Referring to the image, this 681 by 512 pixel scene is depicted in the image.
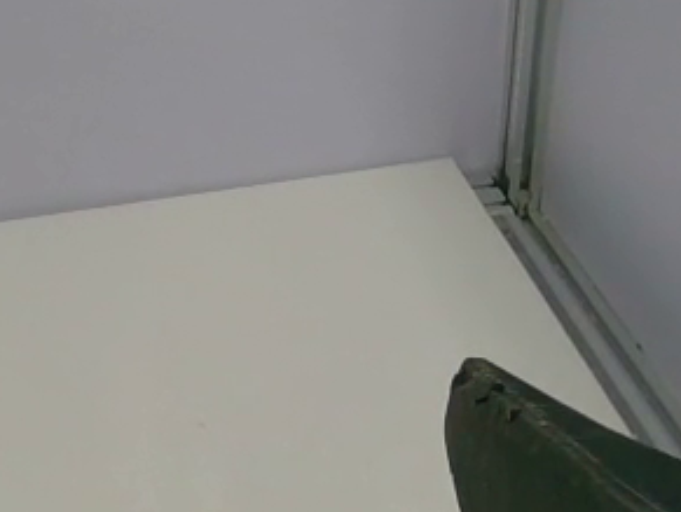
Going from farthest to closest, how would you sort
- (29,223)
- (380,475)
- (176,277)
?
(29,223) → (176,277) → (380,475)

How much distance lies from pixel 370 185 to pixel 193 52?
0.608ft

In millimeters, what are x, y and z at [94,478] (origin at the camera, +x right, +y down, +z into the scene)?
(-143, 130, 520)

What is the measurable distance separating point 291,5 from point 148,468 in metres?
0.375

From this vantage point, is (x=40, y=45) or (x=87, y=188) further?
(x=87, y=188)

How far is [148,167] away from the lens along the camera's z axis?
0.762 m

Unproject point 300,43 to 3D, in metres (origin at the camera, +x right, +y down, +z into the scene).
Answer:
(-0.033, -0.168, 0.729)

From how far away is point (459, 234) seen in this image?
72.0 cm

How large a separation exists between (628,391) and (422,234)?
0.197 m

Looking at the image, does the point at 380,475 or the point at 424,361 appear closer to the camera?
the point at 380,475

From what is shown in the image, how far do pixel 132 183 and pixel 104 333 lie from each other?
18.1 centimetres

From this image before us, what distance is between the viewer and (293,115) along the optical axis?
76.4cm

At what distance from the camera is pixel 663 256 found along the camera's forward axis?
2.037 feet

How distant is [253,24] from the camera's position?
0.712 metres

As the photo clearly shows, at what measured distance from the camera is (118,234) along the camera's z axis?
2.398ft

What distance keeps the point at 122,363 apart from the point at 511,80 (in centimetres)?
39.5

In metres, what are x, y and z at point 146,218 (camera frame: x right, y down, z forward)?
(-0.162, -0.031, 0.750)

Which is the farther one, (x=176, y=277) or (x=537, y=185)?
(x=537, y=185)

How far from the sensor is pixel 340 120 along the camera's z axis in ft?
2.548

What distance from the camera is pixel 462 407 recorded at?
0.477 feet

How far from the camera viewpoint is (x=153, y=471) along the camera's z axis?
0.525m

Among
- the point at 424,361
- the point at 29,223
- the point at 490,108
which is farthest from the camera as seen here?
the point at 490,108
